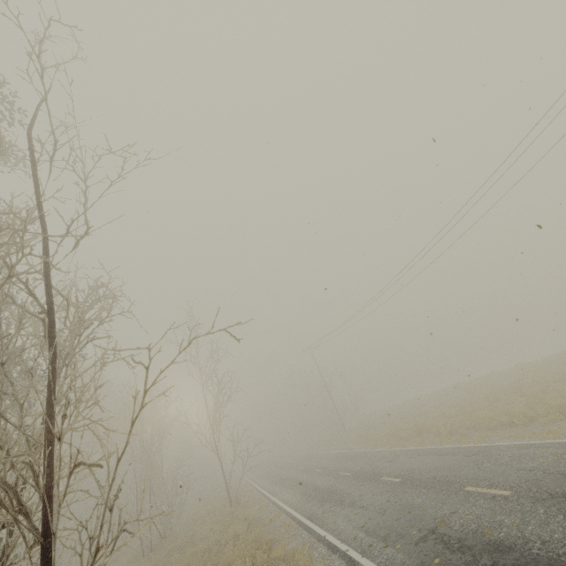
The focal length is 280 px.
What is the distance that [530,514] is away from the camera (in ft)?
19.7

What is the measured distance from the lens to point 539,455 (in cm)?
853

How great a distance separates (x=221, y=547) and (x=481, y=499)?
11.5m

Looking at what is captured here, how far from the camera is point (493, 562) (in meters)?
5.22

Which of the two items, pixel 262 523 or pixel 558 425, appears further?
pixel 262 523

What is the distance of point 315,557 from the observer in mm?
8789

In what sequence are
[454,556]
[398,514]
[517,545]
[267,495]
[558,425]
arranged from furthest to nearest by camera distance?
[267,495], [558,425], [398,514], [454,556], [517,545]

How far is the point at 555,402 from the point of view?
1182 centimetres

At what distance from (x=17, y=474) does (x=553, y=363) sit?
32.8 meters

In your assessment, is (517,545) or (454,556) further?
(454,556)

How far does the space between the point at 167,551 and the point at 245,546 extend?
7.67 m

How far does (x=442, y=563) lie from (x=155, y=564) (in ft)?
52.4

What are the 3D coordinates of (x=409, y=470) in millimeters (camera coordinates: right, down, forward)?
(5315, 7870, 11852)

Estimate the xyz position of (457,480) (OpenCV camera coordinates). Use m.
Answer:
(5.57, 6.31, 9.03)

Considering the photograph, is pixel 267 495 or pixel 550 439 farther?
pixel 267 495

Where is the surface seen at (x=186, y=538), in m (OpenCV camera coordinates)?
(-5.72, 15.06, 16.70)

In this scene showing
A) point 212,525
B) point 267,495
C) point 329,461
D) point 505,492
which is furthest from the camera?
point 329,461

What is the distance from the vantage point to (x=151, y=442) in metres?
21.0

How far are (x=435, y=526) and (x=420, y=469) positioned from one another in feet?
16.3

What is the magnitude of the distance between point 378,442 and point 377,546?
16.4 metres

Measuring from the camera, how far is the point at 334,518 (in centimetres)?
1052

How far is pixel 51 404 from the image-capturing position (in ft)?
11.3
